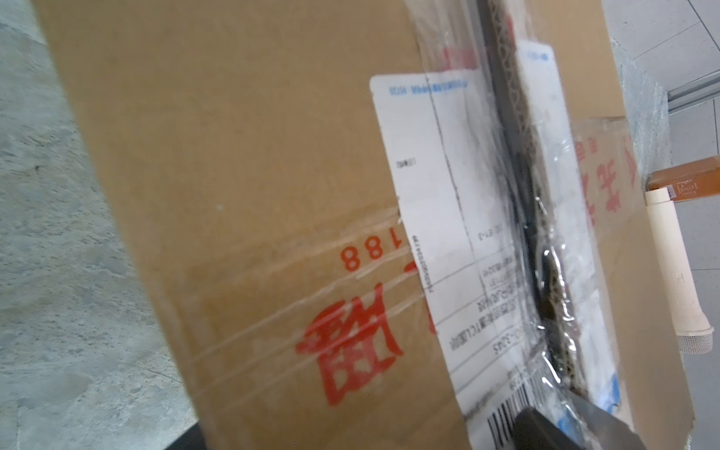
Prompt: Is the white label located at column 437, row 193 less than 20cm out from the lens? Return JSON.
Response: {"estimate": true}

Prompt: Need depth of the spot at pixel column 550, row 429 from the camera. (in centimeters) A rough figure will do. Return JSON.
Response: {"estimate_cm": 7}

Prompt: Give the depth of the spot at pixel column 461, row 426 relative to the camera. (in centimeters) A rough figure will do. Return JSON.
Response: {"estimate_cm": 8}

